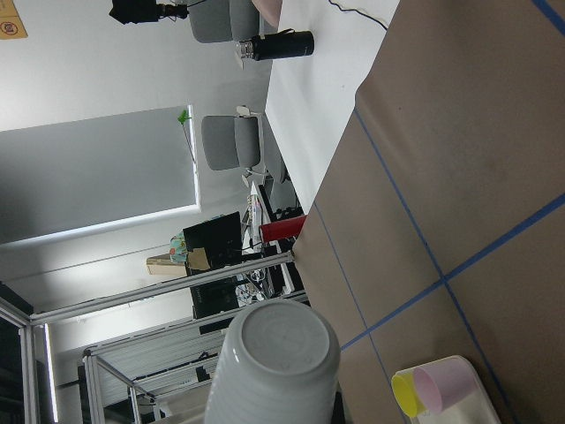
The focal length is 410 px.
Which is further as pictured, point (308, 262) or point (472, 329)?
point (308, 262)

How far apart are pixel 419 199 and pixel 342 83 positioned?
1.713ft

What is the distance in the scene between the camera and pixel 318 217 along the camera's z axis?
3.992 feet

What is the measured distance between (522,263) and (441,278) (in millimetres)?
185

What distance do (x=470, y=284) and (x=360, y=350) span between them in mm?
562

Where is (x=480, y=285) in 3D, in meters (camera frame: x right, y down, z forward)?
(0.301, 0.115, 0.623)

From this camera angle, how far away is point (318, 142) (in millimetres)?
1358

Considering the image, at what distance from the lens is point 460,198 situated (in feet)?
2.045

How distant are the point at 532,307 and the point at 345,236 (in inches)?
21.70

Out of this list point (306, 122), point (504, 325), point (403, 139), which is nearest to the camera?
point (504, 325)

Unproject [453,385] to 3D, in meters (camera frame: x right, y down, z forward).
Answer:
(0.271, 0.279, 0.650)

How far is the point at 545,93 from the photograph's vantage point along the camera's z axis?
0.457 metres

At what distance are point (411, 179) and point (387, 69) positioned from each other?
20.2 cm

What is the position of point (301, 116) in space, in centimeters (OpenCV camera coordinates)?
(6.4, -33.6, 145.2)

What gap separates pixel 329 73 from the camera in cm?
118.2

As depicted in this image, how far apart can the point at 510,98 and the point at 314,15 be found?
84.1cm

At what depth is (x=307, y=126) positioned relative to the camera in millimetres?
1421

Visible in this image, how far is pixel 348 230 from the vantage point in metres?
1.039

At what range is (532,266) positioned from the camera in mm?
523

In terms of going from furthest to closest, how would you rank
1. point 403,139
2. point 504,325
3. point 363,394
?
1. point 363,394
2. point 403,139
3. point 504,325

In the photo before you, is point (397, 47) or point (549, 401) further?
point (397, 47)

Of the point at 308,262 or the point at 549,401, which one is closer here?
the point at 549,401

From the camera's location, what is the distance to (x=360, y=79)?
3.384 feet
